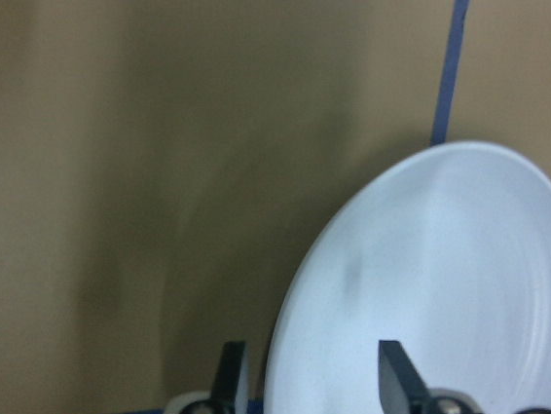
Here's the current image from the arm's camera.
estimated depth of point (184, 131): 0.165 meters
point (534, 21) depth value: 0.245 meters
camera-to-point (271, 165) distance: 0.183 meters
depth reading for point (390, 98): 0.206 meters
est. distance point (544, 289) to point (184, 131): 0.218 meters
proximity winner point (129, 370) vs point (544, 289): point (129, 370)
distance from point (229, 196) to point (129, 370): 0.074 meters
